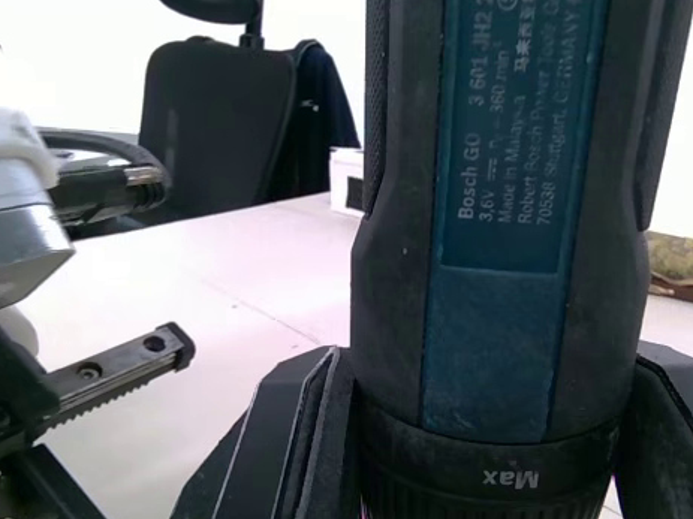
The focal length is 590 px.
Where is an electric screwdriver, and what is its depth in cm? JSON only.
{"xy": [521, 100], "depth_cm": 6.0}
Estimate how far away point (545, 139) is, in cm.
6.0
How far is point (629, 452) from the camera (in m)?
0.08
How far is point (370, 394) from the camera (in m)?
0.08
